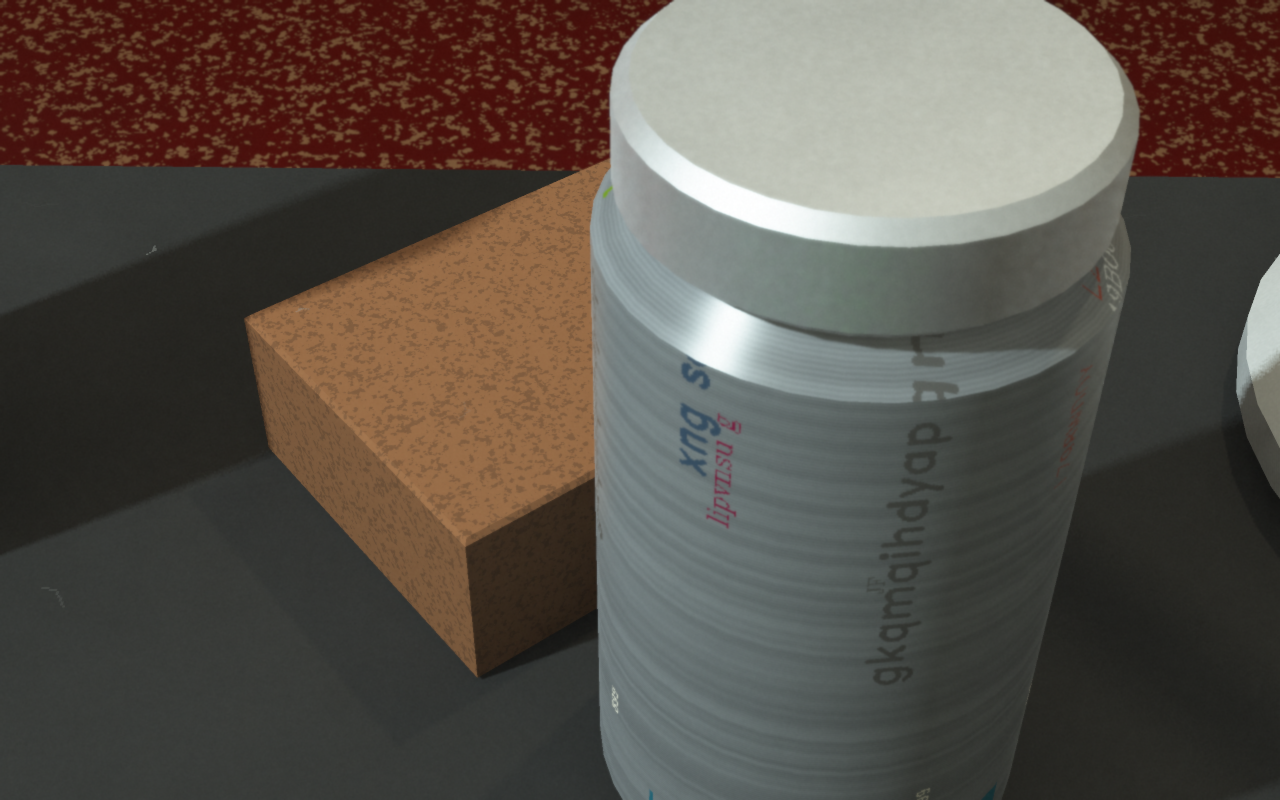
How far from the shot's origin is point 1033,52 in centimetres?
19.1

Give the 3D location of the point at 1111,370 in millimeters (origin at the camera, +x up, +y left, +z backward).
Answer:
(6, -90, -332)

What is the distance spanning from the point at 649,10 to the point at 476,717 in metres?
1.949

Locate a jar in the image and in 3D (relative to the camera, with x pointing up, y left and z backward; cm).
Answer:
(845, 385), at (0.1, -2.1, -17.8)

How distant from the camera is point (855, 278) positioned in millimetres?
171

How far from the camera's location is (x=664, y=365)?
187 millimetres

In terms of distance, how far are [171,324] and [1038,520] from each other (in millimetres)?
199

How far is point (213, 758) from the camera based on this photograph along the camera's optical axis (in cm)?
26.5

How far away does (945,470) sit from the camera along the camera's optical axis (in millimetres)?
186

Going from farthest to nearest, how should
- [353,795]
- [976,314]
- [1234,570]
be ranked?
[1234,570], [353,795], [976,314]

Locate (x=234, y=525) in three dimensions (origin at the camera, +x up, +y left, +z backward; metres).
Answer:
(-0.022, 0.070, -0.301)

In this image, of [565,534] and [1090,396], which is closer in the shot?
[1090,396]

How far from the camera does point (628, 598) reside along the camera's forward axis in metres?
0.220

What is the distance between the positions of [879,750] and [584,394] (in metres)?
0.085

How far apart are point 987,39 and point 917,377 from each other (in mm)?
42

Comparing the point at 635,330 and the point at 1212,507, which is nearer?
the point at 635,330

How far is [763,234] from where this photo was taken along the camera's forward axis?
0.560ft

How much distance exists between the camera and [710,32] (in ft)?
0.636
